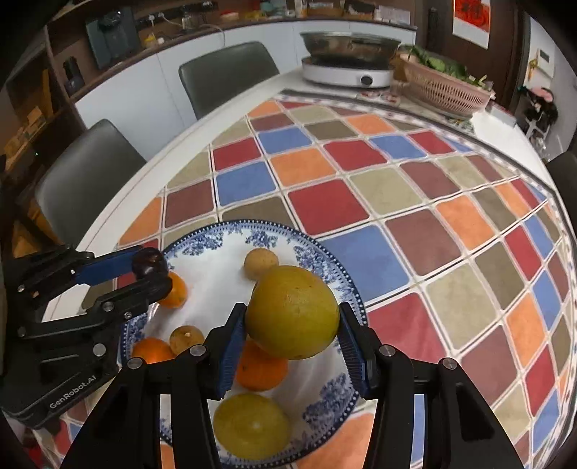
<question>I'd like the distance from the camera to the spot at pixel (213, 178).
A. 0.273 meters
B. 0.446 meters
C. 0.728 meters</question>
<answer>A</answer>
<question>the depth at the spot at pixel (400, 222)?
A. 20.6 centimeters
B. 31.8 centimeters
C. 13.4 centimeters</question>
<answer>A</answer>
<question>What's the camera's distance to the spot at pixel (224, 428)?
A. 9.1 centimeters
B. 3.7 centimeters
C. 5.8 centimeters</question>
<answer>A</answer>
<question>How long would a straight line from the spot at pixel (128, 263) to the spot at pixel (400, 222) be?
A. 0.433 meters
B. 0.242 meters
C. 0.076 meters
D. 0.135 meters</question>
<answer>B</answer>
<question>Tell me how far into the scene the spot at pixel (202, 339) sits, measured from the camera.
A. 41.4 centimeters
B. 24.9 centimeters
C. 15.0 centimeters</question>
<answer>C</answer>
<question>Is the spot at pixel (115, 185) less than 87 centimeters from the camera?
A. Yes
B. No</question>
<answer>A</answer>
